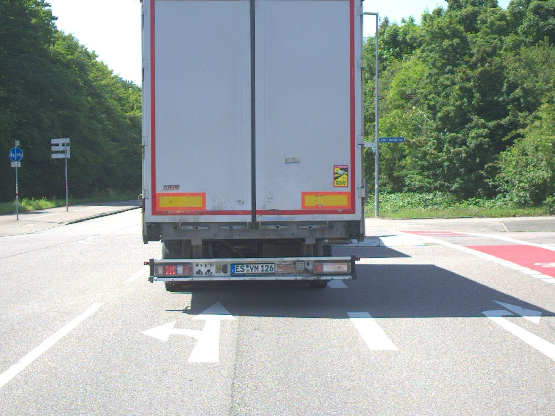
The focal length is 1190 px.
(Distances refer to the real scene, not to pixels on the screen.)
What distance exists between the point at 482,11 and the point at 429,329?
170ft

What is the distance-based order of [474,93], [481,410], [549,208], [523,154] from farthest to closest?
[474,93]
[523,154]
[549,208]
[481,410]

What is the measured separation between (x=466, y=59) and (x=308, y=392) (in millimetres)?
44147

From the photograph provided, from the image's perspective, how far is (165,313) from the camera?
13.5 meters

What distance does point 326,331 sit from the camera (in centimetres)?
1234

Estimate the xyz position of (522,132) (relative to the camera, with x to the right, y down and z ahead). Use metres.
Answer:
(10.41, -3.20, 50.57)

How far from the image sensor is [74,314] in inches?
529

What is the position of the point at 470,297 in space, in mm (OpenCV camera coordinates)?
(2479, 1139, 15303)

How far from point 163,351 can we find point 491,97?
132ft

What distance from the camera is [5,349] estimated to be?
1066 cm

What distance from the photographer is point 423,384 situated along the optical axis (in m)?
9.04

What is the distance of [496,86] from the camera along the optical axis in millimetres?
49478

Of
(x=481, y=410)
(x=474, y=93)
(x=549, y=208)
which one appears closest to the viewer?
(x=481, y=410)

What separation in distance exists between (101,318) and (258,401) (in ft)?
16.9

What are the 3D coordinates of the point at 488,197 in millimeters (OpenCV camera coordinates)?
(9091, -466, 51247)

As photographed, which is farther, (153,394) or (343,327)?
(343,327)

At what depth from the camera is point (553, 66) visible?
53.5 metres

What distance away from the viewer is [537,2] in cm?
5911

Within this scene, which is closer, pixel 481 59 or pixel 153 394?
pixel 153 394

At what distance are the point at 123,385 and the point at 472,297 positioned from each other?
7.42 metres

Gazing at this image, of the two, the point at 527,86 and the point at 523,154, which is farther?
the point at 527,86

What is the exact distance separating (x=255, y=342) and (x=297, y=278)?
2.32 metres

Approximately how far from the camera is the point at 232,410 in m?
7.98
